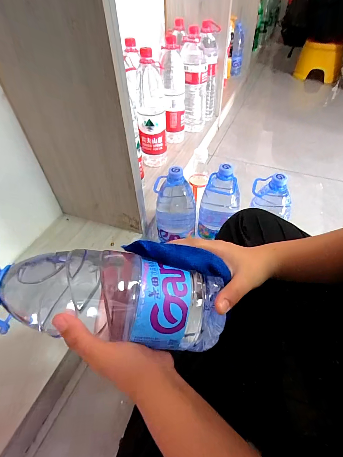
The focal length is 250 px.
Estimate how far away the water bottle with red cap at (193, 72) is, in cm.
95.3
